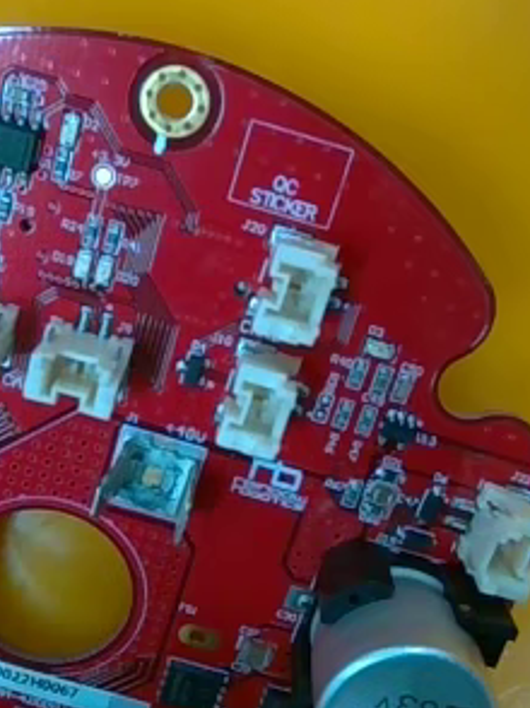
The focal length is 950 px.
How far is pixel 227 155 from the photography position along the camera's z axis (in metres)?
0.084

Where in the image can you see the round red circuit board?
(97, 386)

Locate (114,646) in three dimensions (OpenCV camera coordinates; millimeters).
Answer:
(-16, 31, 98)

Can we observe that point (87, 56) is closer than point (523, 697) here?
Yes

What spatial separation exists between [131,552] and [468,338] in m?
0.039

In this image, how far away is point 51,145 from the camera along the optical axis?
83 mm

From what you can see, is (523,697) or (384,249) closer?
(384,249)

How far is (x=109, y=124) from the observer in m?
0.083

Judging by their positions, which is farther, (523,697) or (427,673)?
(523,697)

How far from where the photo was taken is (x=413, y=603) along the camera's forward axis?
0.086 meters

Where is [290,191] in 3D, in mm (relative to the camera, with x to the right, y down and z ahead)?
(2, -14, 85)

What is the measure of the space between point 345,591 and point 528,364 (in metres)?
0.033

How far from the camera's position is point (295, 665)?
3.73 inches

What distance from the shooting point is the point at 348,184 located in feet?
0.277

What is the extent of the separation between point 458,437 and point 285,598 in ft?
0.078

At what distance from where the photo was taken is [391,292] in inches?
3.43

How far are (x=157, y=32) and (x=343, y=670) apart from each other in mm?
64

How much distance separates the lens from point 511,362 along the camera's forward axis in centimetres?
10.2
